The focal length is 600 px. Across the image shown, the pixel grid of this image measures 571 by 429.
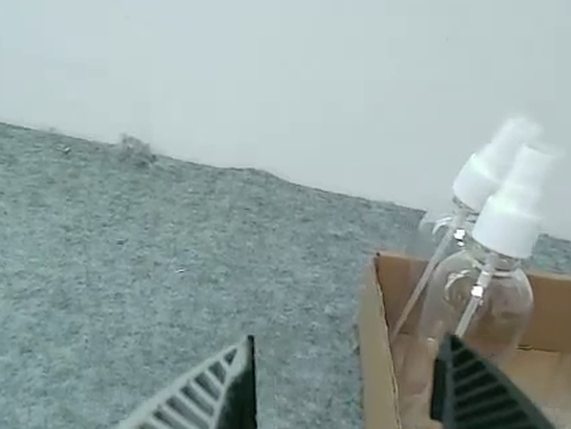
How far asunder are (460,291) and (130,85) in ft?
1.092

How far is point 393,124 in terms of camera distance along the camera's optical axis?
17.81 inches

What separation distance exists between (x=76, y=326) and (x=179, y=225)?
114 mm

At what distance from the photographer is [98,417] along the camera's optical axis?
0.876 ft

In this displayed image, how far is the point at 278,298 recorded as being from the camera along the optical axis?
355 mm

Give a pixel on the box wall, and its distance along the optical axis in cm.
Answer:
[377, 369], 26.6 cm

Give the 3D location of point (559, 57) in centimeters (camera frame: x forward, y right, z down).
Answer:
(40.9, 18.8, -10.7)

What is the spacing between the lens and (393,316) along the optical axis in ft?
1.035

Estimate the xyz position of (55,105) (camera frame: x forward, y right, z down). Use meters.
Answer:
(0.496, -0.183, -0.086)

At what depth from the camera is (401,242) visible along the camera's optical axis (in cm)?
42.9

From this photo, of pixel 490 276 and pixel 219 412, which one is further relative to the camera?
pixel 490 276

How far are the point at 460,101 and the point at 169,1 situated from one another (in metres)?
0.219

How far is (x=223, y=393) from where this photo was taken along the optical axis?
10.6cm

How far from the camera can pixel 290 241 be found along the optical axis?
0.410m

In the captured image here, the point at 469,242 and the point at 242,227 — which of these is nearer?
the point at 469,242

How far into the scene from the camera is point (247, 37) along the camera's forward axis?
442mm

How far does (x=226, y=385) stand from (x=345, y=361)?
0.217m

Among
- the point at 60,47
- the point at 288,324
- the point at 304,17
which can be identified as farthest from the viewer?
the point at 60,47
